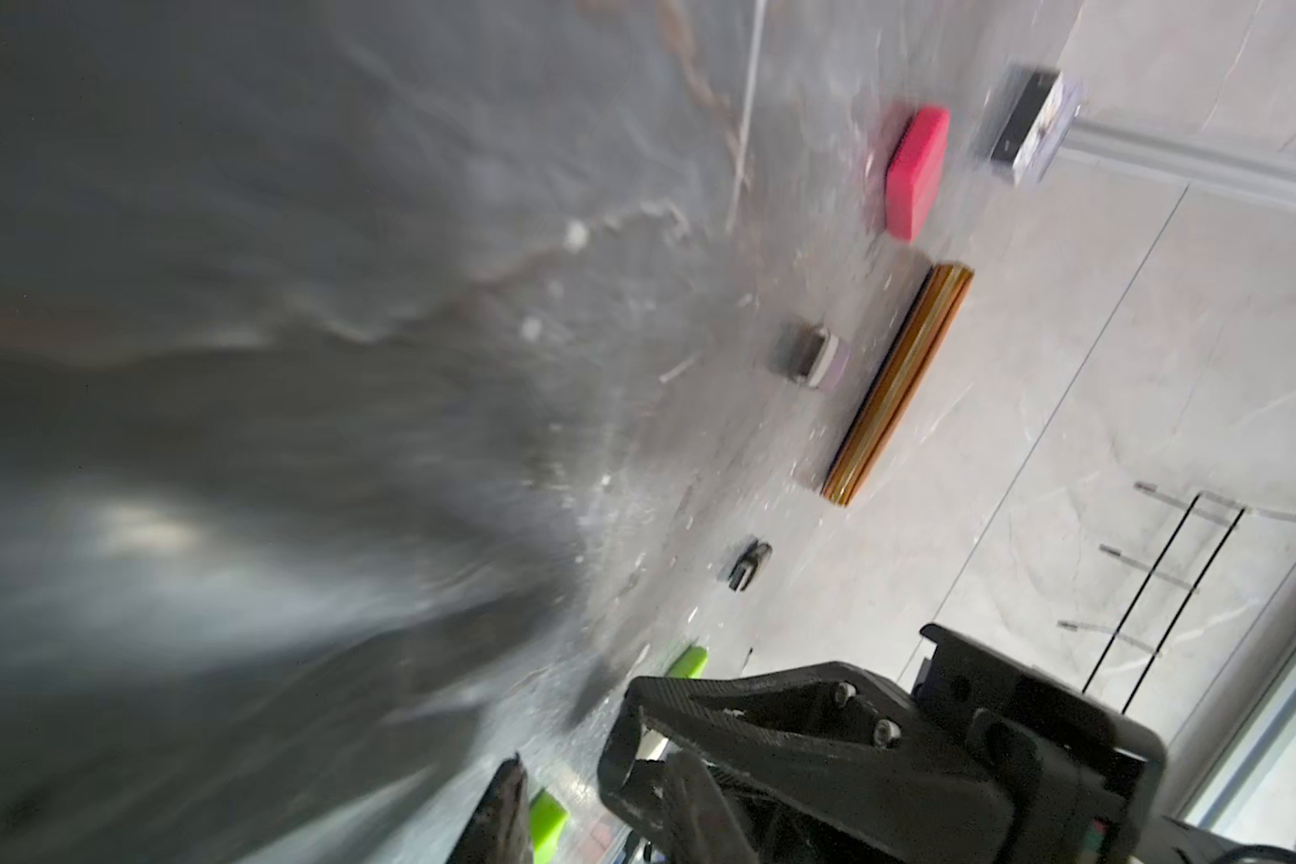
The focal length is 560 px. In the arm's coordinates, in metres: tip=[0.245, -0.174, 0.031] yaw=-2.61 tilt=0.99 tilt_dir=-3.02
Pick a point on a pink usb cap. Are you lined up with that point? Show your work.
Pink usb cap: at (915, 164)
Where the gripper would land, going straight down: (510, 721)
Gap right in the image ≈ 0.154 m
Gap up in the image ≈ 0.050 m
Image right, in the arm's axes = (cos(yaw), sin(yaw)) = (cos(-2.61), sin(-2.61)) = (-0.862, -0.507)
Image up, in the arm's axes = (-sin(yaw), cos(yaw)) = (0.507, -0.862)
Move = gap right × image right + gap up × image up = 0.154 × (-0.862, -0.507) + 0.050 × (0.507, -0.862) = (-0.107, -0.121) m
New position = tip + move = (0.245, -0.174) + (-0.107, -0.121) = (0.138, -0.295) m
Distance to move = √((-0.107)² + (-0.121)²) = 0.162 m
Lined up (within 0.02 m)? 0.162 ≥ 0.02, so no
